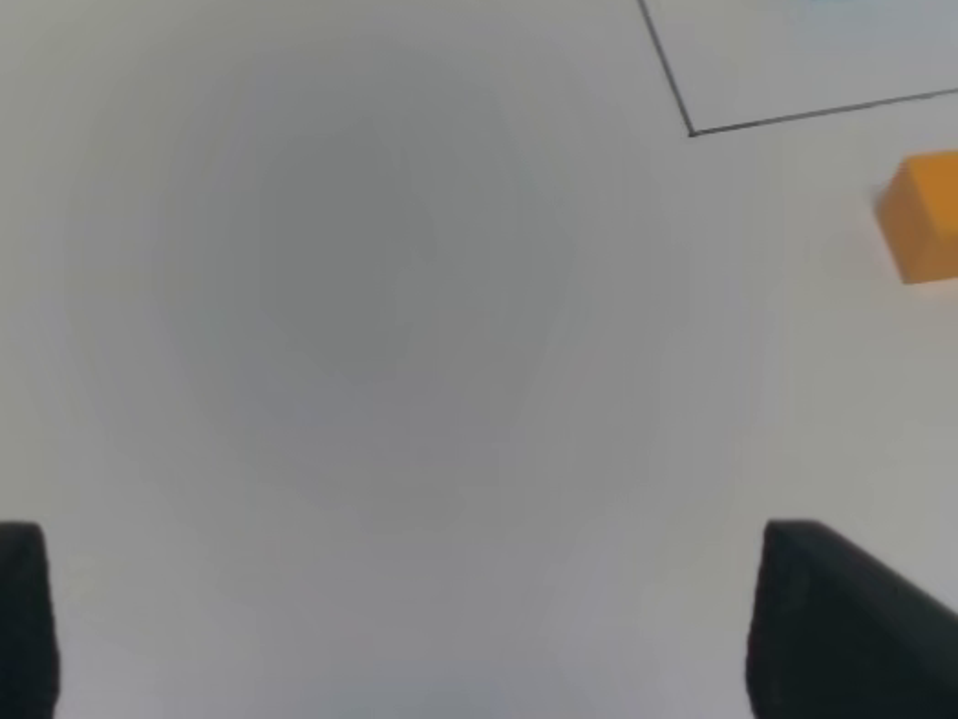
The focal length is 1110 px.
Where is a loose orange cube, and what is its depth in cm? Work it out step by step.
Location: (926, 216)
Opposite edges: (916, 156), (916, 282)
Span in the image = 282 - 156 = 126 px
Actual span ≈ 5.1 cm
Depth = focal length * actual span / span in the image = 1110 * 5.1 / 126 = 44.9 cm
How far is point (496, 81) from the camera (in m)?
0.53
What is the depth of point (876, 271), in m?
0.47
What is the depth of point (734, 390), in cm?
44.2
